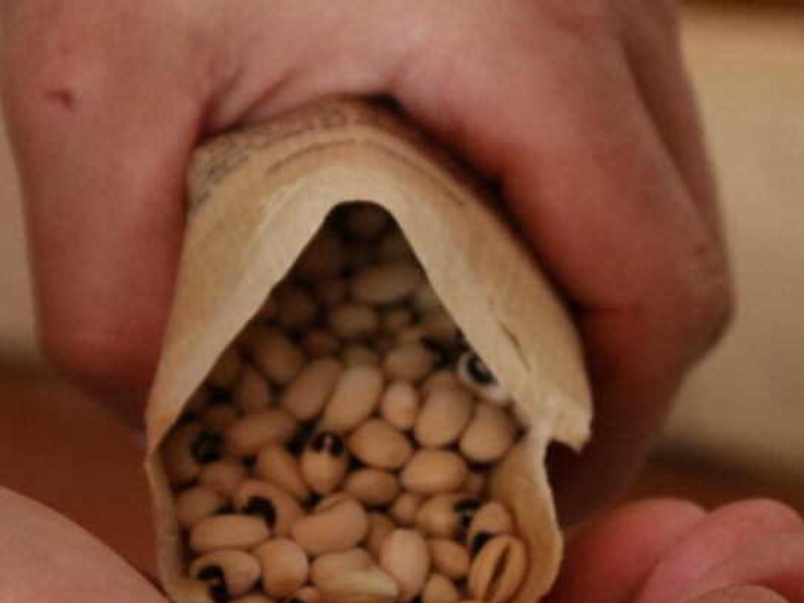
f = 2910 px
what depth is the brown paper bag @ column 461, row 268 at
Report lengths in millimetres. 452 millimetres
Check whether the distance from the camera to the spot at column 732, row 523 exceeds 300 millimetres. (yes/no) yes
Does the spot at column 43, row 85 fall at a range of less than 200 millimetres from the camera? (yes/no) no
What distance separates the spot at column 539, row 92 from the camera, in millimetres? 493 millimetres
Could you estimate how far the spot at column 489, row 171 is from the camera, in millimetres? 496 millimetres
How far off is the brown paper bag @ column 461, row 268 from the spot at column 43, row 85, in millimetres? 81 millimetres
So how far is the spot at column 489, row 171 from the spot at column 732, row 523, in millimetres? 89 millimetres
